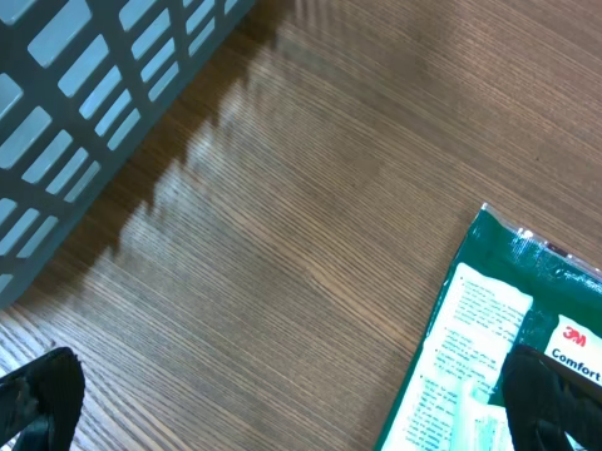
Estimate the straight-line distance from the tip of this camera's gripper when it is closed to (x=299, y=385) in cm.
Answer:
17.3

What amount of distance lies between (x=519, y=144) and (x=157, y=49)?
10.16 inches

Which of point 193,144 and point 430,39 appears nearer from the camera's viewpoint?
point 193,144

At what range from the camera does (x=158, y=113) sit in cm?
26.1

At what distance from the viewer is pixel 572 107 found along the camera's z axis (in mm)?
316

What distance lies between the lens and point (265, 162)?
285mm

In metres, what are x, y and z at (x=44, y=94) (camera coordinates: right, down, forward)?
(-0.098, -0.050, 0.153)

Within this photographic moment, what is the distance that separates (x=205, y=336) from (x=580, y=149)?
0.999ft

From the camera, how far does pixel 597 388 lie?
0.071 m

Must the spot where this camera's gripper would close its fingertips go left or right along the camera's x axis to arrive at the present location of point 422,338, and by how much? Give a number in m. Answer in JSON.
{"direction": "right", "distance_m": 0.079}

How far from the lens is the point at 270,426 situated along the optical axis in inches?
9.77

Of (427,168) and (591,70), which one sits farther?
(591,70)

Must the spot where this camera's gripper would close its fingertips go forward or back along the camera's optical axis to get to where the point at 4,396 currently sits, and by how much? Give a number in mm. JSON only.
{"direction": "back", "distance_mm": 27}

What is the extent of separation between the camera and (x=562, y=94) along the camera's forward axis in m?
0.317

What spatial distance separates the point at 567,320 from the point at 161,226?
27.4 centimetres

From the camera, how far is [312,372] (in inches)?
10.12

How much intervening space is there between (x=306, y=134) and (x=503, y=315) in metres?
0.179

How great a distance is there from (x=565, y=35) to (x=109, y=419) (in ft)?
1.430

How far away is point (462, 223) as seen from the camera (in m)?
0.287

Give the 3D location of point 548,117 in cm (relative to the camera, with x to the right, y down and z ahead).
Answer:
(19.0, -8.3, 31.2)

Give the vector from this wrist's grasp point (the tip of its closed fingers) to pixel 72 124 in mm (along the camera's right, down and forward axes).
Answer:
(-100, -79, 84)

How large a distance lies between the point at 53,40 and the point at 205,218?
0.147 metres

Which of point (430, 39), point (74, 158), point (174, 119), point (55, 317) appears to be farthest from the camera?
point (430, 39)

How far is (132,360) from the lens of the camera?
25.0 centimetres

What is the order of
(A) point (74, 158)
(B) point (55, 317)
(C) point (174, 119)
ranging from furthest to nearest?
(C) point (174, 119)
(B) point (55, 317)
(A) point (74, 158)

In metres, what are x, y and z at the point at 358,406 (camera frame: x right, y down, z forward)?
(0.036, 0.114, 0.255)

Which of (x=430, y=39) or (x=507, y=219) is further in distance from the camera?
(x=430, y=39)
